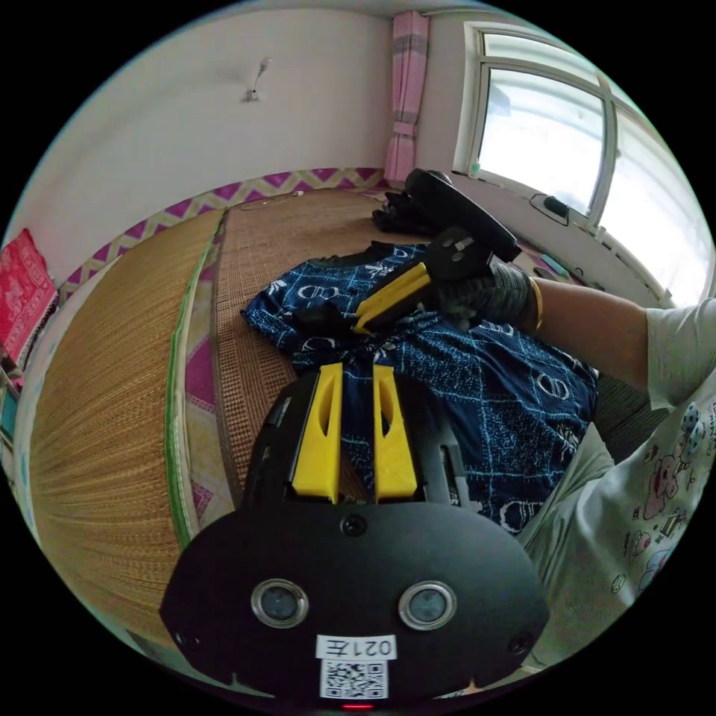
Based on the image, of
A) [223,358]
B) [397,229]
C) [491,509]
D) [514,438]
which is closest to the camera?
[491,509]

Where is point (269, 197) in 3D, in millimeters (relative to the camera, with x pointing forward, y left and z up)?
(1673, 977, 1788)

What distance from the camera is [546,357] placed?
0.419m

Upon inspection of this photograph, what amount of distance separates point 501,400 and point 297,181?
272.5 centimetres

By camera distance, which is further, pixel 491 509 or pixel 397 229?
pixel 397 229

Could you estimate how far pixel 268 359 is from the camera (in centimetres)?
38.7

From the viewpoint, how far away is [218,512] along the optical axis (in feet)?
0.740

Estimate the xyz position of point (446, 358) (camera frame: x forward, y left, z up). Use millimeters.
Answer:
(396, -168, 15)

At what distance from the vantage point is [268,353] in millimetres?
396

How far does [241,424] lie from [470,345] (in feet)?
1.532

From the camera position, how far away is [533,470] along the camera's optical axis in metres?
0.258

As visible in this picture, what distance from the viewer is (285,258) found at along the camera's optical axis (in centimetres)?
65.9

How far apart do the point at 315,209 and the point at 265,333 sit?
128.8 cm

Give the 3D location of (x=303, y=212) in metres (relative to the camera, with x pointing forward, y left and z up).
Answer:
(1.136, 0.385, 1.012)

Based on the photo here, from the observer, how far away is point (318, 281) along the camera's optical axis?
550mm

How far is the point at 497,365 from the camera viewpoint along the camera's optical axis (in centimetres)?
39.4

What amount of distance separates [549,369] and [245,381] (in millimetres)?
686

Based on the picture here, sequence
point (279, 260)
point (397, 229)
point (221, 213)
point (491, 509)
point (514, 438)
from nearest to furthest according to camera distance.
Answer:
point (491, 509) < point (514, 438) < point (279, 260) < point (397, 229) < point (221, 213)

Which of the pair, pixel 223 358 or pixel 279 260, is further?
pixel 279 260

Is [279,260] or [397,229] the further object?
[397,229]

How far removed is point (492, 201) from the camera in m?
1.323

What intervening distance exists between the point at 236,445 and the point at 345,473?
17.6cm

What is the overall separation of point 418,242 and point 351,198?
119.2 cm
